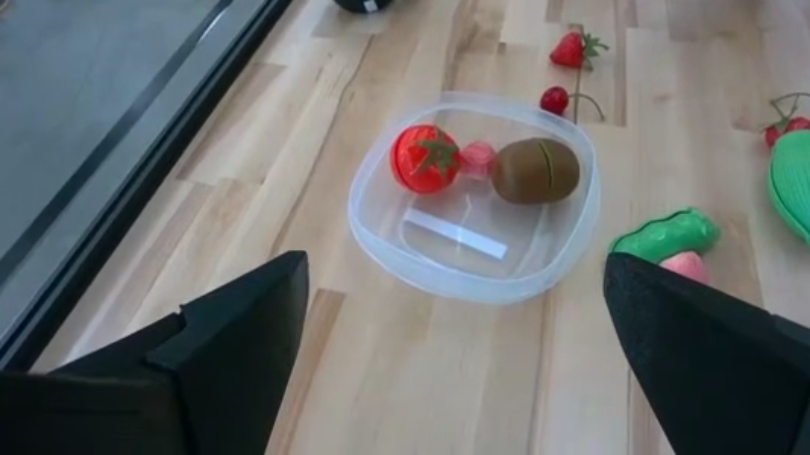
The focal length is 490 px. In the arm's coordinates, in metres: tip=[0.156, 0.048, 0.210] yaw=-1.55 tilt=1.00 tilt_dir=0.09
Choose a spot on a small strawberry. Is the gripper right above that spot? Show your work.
Small strawberry: pixel (580, 46)
Going straight down, the gripper lands at: (474, 451)
Error right in the image ≈ 0.129 m
Error up in the image ≈ 0.354 m
Image right, in the arm's axes = (cos(yaw), sin(yaw)) = (cos(-1.55), sin(-1.55)) = (0.021, -1.000)
Image up, in the arm's axes = (-sin(yaw), cos(yaw)) = (1.000, 0.021)
Move = error right × image right + error up × image up = 0.129 × (0.021, -1.000) + 0.354 × (1.000, 0.021) = (0.357, -0.122) m
Goal = tip + move = (0.156, 0.048) + (0.357, -0.122) = (0.513, -0.074) m
Distance to move = √(0.357² + (-0.122)²) = 0.377 m
Lined up (within 0.02 m)? 0.377 ≥ 0.02, so no
